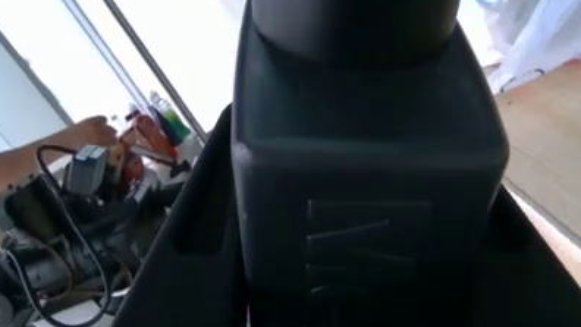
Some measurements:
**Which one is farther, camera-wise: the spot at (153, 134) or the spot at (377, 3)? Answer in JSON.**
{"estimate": "spot at (153, 134)"}

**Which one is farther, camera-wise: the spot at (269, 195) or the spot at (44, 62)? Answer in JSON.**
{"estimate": "spot at (44, 62)"}

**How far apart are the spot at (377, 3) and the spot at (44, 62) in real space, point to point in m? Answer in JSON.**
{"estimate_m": 3.663}

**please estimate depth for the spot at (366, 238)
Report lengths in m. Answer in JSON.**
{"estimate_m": 0.071}

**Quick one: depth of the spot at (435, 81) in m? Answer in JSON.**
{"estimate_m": 0.069}

